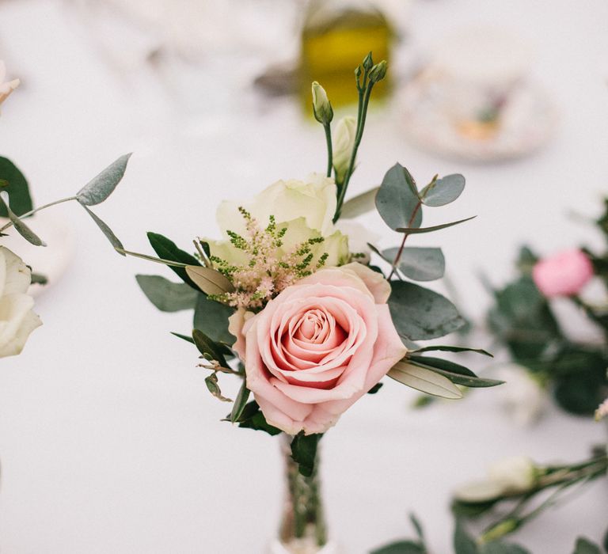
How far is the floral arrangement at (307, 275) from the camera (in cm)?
38.5
